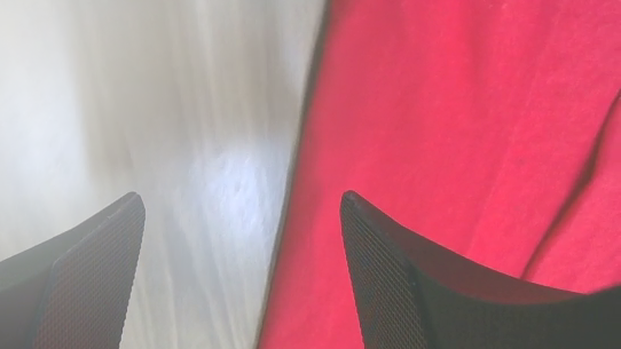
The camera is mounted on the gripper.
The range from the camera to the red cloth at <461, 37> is 168 millimetres.
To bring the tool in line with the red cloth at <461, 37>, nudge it right.
